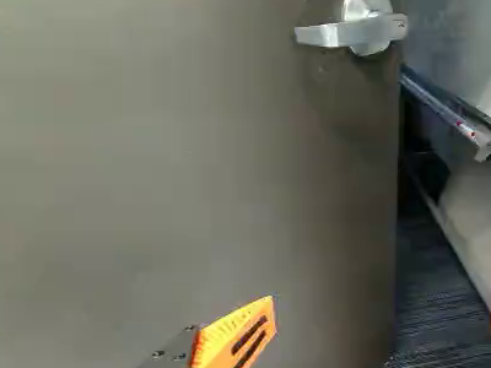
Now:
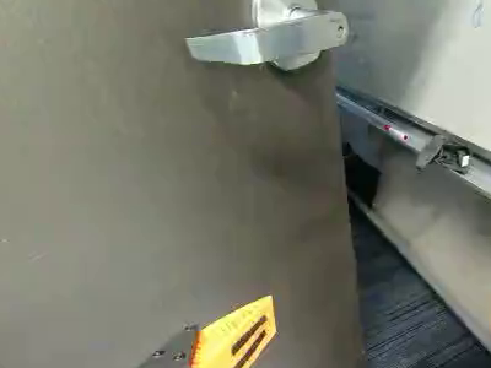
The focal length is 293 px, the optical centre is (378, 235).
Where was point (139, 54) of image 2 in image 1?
[266, 35]
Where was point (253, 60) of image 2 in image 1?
[333, 44]
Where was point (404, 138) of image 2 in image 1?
[471, 134]
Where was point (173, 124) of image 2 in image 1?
[278, 83]
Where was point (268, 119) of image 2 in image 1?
[341, 91]
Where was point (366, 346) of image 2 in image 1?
[398, 322]
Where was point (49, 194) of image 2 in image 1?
[204, 112]
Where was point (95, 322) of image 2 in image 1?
[209, 201]
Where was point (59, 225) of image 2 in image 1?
[205, 132]
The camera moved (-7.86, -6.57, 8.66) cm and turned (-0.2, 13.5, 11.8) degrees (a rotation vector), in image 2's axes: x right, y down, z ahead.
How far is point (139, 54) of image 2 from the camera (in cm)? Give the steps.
In image 1: (266, 35)
Lens distortion: small
Without the rotation = (266, 35) rotated by (0.2, -13.5, -11.8) degrees = (129, 42)
Disparity in y = 42 − 54 = -12 px
Pixels from centre = 42 − 235 = -193 px
Depth = (focal length × move down − pixels from centre × move ahead) / disparity = (293 × (-6.57) − (-193) × 8.66) / (-12) = (-1925.01 − (-1671.38)) / (-12) = -253.63 / (-12) = 21.1 cm
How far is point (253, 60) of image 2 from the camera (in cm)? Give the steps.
In image 1: (333, 44)
Lens distortion: small
Without the rotation = (333, 44) rotated by (0.2, -13.5, -11.8) degrees = (215, 48)
Disparity in x = 215 − 253 = -38 px
Pixels from centre = 215 − 378 = -163 px
Depth = (focal length × move right − pixels from centre × move ahead) / disparity = (293 × (-7.86) − (-163) × 8.66) / (-38) = (-2302.98 − (-1411.58)) / (-38) = -891.4 / (-38) = 23.5 cm
